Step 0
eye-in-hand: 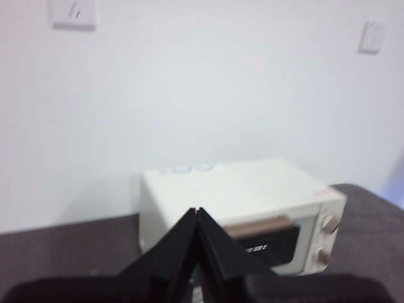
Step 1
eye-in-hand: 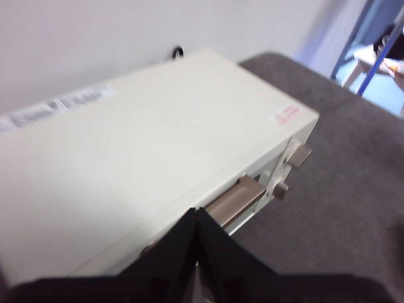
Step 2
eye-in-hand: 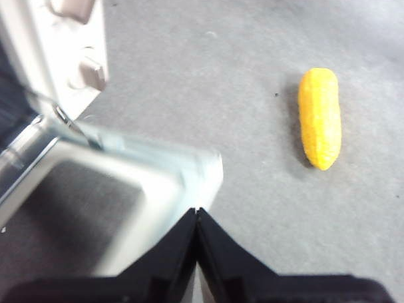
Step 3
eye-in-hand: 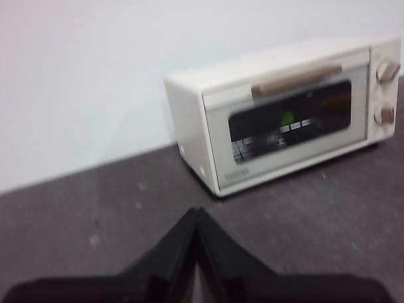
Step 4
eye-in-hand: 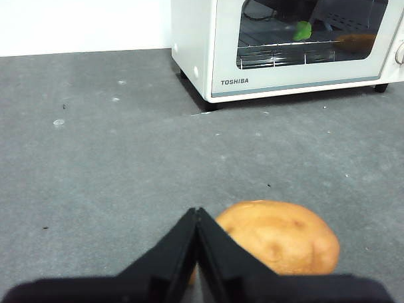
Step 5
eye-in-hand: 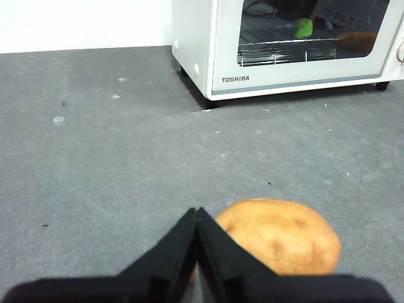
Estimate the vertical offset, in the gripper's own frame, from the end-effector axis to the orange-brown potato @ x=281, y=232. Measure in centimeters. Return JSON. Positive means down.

{"down_cm": 4.1}

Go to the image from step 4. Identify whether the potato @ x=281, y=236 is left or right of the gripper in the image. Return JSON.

{"estimate": "right"}

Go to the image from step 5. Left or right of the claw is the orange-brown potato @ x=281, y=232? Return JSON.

{"estimate": "right"}

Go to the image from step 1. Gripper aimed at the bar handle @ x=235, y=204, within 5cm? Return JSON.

{"estimate": false}

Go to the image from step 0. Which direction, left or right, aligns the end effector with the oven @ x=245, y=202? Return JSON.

{"estimate": "right"}

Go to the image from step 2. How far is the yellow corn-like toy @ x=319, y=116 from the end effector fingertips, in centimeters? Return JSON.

{"estimate_cm": 26.8}

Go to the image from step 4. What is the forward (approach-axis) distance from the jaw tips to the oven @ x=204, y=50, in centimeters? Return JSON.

{"estimate_cm": 31.9}

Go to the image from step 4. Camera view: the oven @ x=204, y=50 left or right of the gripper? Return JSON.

{"estimate": "right"}

